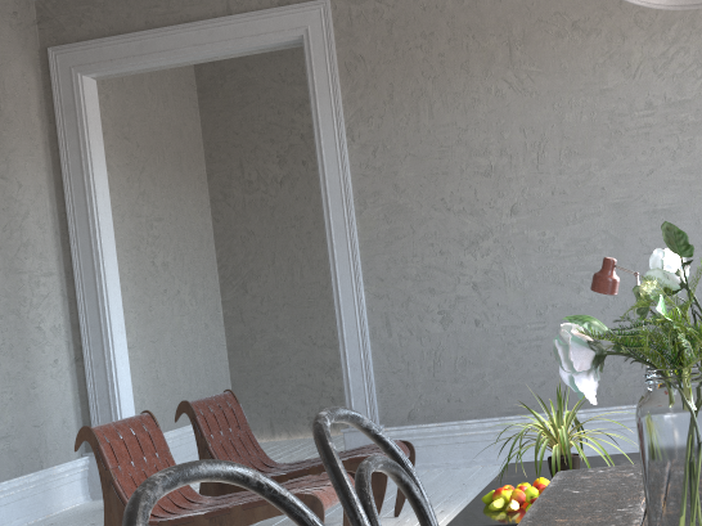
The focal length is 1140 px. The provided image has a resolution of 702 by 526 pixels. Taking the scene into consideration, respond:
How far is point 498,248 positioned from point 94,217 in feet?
8.80

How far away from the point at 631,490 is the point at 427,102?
17.9 feet

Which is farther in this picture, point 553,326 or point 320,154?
point 320,154

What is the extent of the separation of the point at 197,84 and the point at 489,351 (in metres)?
4.35

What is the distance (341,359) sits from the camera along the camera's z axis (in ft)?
23.4

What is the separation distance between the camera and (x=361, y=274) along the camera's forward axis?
23.4ft

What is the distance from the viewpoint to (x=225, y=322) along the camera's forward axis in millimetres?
9961

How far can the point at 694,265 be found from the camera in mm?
6490

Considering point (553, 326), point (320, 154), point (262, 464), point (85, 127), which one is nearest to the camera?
point (262, 464)

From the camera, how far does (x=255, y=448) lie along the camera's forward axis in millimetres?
5773

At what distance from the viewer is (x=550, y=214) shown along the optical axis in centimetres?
676

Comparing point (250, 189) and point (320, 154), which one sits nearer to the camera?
point (320, 154)

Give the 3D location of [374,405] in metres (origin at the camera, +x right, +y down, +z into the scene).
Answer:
(0.15, 0.88, 7.06)

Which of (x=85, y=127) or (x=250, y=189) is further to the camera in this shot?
(x=250, y=189)

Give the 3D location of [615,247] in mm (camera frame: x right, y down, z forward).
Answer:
(1562, -93, 6634)

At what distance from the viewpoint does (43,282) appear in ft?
24.6

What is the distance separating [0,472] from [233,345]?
10.9ft

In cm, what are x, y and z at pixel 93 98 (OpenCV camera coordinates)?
(-169, -109, 780)

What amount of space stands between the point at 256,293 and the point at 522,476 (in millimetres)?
5544

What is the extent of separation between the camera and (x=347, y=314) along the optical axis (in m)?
7.12

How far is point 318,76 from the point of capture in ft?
23.6

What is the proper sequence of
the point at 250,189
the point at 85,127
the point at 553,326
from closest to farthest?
the point at 553,326, the point at 85,127, the point at 250,189

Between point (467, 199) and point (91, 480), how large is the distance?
3.08 metres
